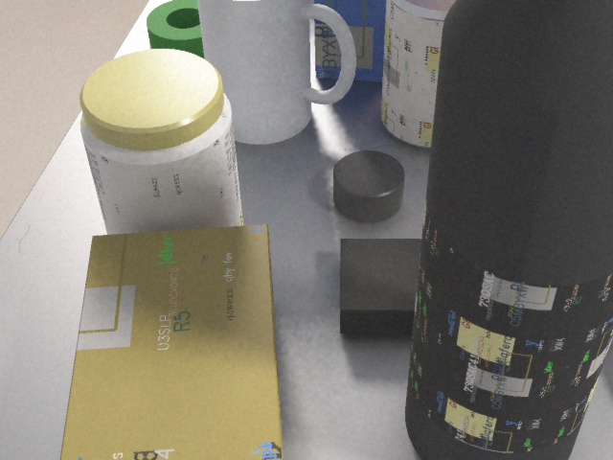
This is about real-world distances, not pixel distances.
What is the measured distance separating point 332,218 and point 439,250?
23.0cm

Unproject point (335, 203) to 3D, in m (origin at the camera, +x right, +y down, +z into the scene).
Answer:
(0.019, -0.017, 0.575)

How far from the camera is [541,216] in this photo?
29.8 centimetres

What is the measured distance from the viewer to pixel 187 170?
0.466 m

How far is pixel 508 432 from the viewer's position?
0.390 m

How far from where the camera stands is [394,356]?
0.491 meters

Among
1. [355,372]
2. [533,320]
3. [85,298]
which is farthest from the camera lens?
[355,372]

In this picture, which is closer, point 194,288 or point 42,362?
point 194,288

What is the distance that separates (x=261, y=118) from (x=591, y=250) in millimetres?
341

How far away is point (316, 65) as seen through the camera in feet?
2.217

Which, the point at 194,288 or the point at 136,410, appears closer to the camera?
the point at 136,410

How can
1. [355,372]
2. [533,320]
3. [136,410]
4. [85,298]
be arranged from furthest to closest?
[355,372]
[85,298]
[136,410]
[533,320]

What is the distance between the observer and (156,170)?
18.10 inches

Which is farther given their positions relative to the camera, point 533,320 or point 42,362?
point 42,362

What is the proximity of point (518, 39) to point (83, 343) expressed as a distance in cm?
25.8

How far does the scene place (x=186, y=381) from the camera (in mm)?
405

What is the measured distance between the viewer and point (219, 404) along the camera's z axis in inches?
15.58

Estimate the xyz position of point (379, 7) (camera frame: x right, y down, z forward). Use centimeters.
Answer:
(5.3, -16.1, 63.2)

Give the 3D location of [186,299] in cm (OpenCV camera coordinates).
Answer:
(-6.1, 3.5, 44.1)

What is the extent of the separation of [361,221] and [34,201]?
22.1 centimetres

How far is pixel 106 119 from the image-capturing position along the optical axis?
0.453 metres

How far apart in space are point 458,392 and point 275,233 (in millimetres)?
211

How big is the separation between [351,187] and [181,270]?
14.6cm
